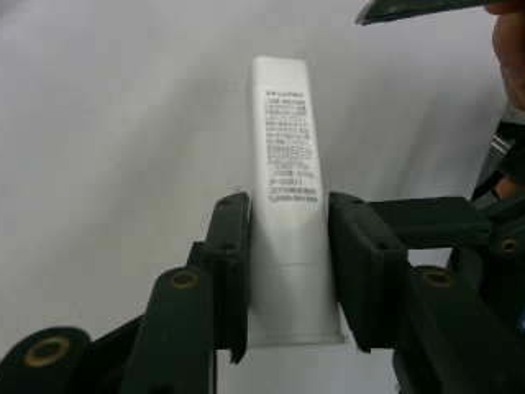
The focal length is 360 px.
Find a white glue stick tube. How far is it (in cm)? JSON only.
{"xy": [294, 311], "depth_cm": 7.7}
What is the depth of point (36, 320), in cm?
13.9
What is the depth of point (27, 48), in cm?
17.0
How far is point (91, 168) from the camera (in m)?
0.162
